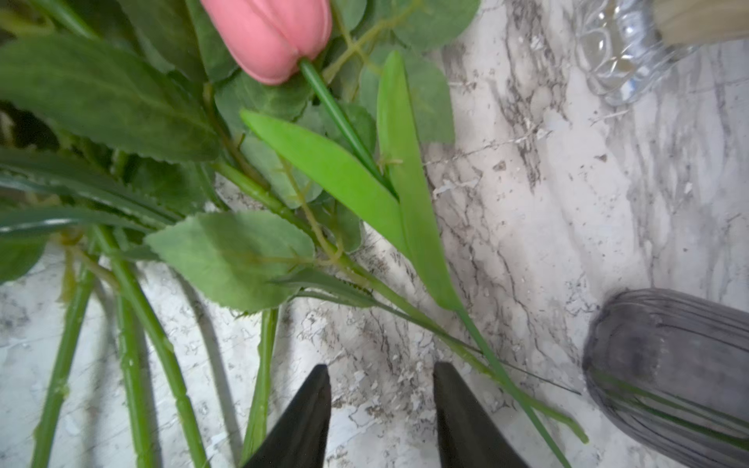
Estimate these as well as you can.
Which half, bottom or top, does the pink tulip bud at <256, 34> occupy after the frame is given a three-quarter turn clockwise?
bottom
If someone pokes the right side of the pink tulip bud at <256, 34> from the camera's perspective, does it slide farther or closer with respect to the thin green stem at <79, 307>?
closer
